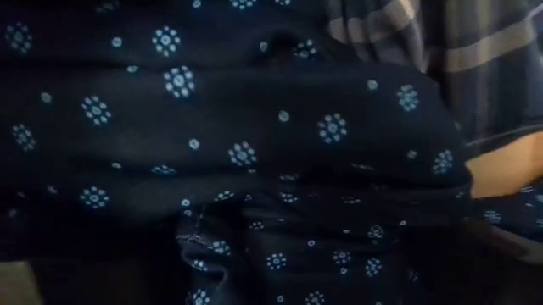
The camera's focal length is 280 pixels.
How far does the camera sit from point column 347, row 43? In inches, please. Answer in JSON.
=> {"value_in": 3.1}
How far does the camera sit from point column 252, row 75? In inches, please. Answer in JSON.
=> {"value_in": 2.7}
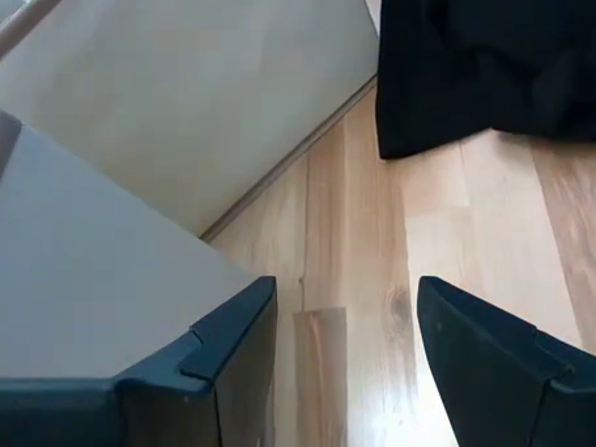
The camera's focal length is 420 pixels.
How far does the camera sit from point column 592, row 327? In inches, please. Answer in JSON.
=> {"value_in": 8.5}
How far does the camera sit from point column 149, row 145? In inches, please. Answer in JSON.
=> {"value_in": 10.5}
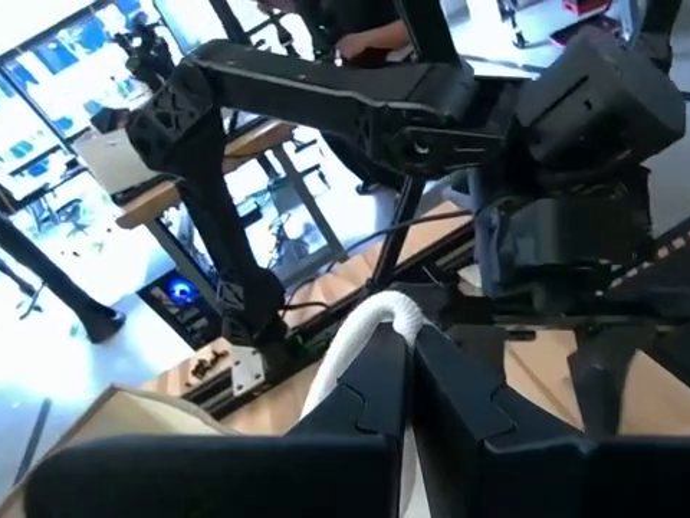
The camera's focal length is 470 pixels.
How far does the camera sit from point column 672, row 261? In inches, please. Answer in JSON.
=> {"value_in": 55.9}
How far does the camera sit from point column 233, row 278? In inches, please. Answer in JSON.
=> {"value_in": 22.1}
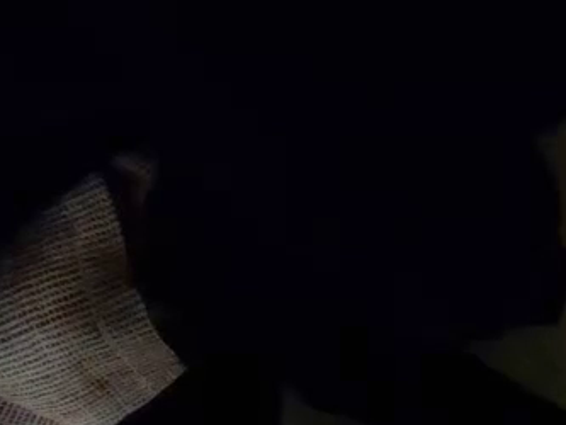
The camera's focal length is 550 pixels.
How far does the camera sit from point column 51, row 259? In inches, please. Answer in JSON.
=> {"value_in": 4.1}
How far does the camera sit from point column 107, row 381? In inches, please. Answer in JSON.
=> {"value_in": 4.2}
